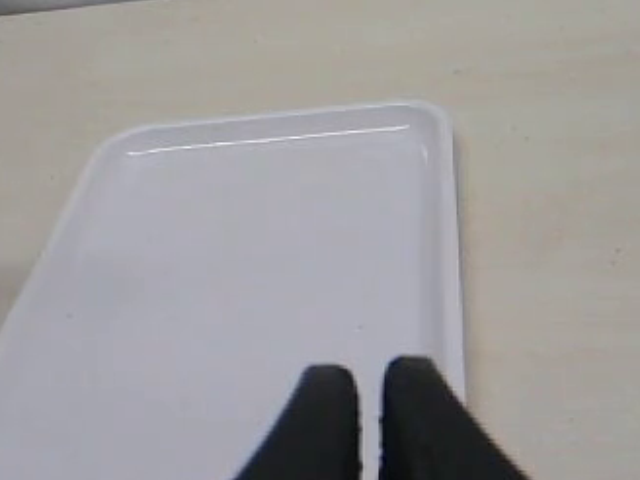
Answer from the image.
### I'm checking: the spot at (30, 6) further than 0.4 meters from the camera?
Yes

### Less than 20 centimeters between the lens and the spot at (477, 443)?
Yes

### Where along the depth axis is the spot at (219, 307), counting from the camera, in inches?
It's about 16.7 inches away.

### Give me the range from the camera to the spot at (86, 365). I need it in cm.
Roughly 40.8 centimeters.

